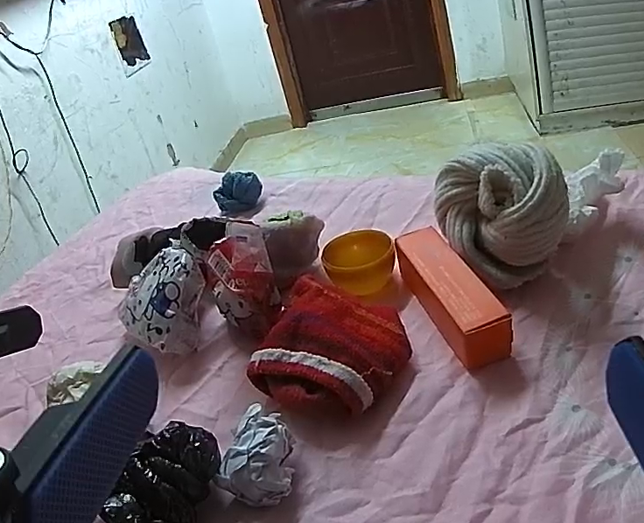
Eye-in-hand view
is there a white crumpled paper here
Answer yes or no.

yes

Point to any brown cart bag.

I don't see the brown cart bag anywhere in the frame.

The crumpled black plastic bag at [168, 490] — depth?

7.5 inches

how far away is point [14, 221] from the camera in this shot

48.8 inches

